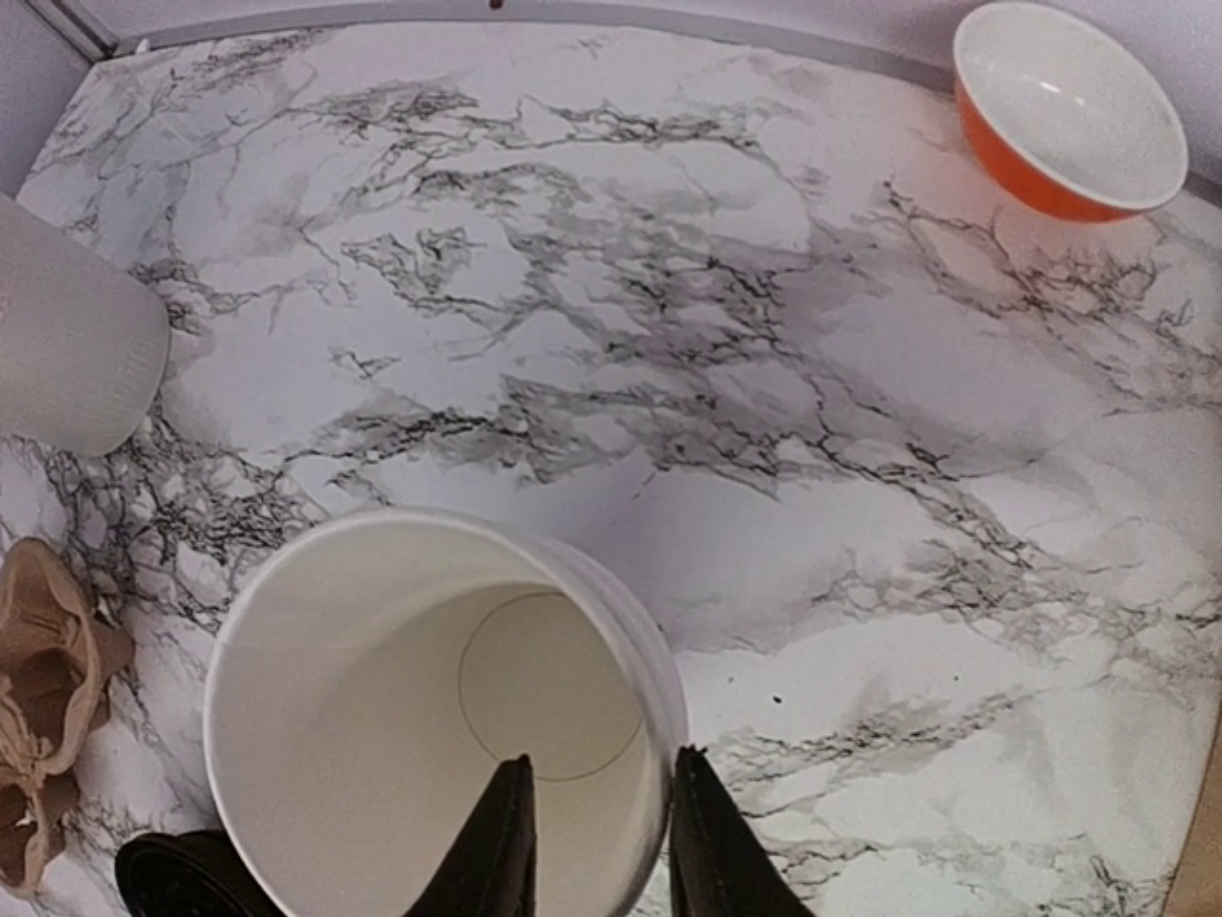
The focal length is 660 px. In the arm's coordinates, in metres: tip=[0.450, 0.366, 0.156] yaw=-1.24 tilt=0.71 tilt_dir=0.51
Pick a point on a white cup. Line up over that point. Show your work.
White cup: pixel (405, 650)
Going straight down, the gripper lands at: (658, 687)
Offset right in the image ≈ -0.054 m
Offset up in the image ≈ 0.019 m
Image right, in the arm's axes = (cos(yaw), sin(yaw)) = (cos(-1.24), sin(-1.24)) = (0.325, -0.946)
Image up, in the arm's axes = (-sin(yaw), cos(yaw)) = (0.946, 0.325)
Move = offset right * image right + offset up * image up = -0.054 * (0.325, -0.946) + 0.019 * (0.946, 0.325) = (0.000, 0.057) m
Target = tip + move = (0.450, 0.366) + (0.000, 0.057) = (0.450, 0.423) m
Distance to move = sqrt(0.000^2 + 0.057^2) = 0.057 m
Already lined up (within 0.02 m)? 0.057 >= 0.02, so no
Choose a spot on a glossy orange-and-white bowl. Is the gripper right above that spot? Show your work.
Glossy orange-and-white bowl: pixel (1072, 123)
Going straight down, the gripper lands at: (658, 687)
Offset right in the image ≈ 0.213 m
Offset up in the image ≈ 0.230 m
Image right, in the arm's axes = (cos(yaw), sin(yaw)) = (cos(-1.24), sin(-1.24)) = (0.325, -0.946)
Image up, in the arm's axes = (-sin(yaw), cos(yaw)) = (0.946, 0.325)
Move = offset right * image right + offset up * image up = 0.213 * (0.325, -0.946) + 0.230 * (0.946, 0.325) = (0.287, -0.127) m
Target = tip + move = (0.450, 0.366) + (0.287, -0.127) = (0.737, 0.239) m
Distance to move = sqrt(0.287^2 + (-0.127)^2) = 0.314 m
Lined up (within 0.02 m)? 0.314 >= 0.02, so no
